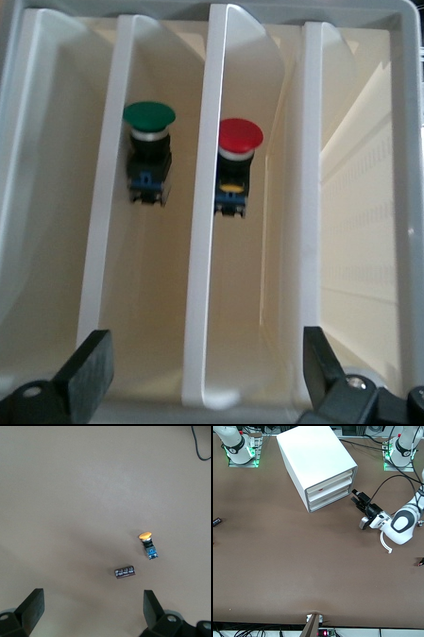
From the fingertips, how far forward (along the gripper axis) is the divided drawer seen at (409, 160), in m? Round it. Tell me briefly.
Answer: Looks like 0.07 m.
Looking at the wrist feed, should the fingers be moved up or down to point at the divided drawer seen at (409, 160)? Tell me briefly.
Answer: That's a move up.
From the jaws, how far left or right is the divided drawer seen at (409, 160), in m? Round it. Tell me briefly.
Answer: 0.12 m right, more or less.
